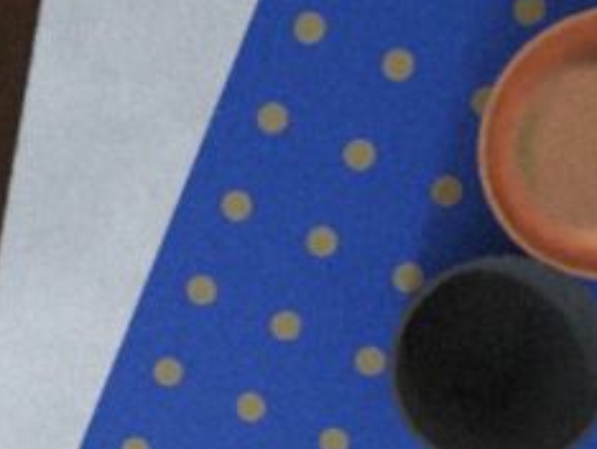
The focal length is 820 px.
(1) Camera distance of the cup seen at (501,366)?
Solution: It's 41.0 cm away.
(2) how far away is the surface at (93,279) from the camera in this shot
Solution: About 41.1 cm.
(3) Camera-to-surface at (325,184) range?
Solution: About 40.9 cm from the camera.
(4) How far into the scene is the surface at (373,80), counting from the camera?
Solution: The depth is 40.6 cm.
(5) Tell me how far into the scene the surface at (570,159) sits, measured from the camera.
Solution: The depth is 40.4 cm.
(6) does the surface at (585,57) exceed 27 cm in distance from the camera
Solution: Yes.
